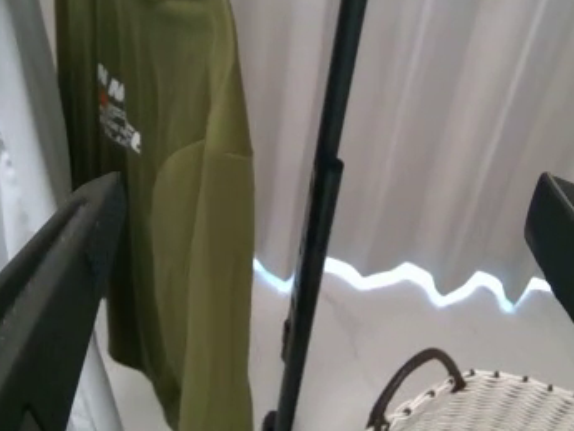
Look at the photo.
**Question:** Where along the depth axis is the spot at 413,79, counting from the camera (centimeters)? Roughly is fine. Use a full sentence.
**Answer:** From the viewpoint of this photo, the spot at 413,79 is 116 cm away.

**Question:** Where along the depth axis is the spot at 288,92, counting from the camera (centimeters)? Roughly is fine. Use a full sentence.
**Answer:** From the viewpoint of this photo, the spot at 288,92 is 111 cm away.

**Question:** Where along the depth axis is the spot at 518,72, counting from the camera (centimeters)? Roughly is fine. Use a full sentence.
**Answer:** From the viewpoint of this photo, the spot at 518,72 is 114 cm away.

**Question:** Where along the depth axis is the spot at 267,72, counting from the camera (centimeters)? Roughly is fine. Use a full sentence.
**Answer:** From the viewpoint of this photo, the spot at 267,72 is 109 cm away.

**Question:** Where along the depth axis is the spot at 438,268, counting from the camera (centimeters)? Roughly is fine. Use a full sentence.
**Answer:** From the viewpoint of this photo, the spot at 438,268 is 150 cm away.

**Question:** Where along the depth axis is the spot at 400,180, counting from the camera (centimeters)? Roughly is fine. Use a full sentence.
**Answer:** From the viewpoint of this photo, the spot at 400,180 is 131 cm away.

